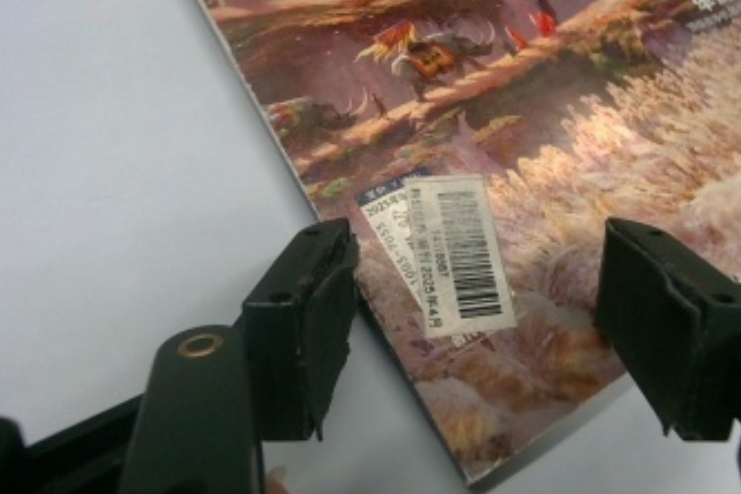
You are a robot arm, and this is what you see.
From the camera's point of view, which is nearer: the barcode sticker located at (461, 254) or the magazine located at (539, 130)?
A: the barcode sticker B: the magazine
A: the barcode sticker

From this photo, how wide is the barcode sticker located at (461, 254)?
17 millimetres

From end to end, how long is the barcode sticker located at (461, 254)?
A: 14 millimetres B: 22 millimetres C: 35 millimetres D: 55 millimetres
C: 35 millimetres

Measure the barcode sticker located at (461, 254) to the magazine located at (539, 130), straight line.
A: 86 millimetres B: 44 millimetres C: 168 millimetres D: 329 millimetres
B: 44 millimetres

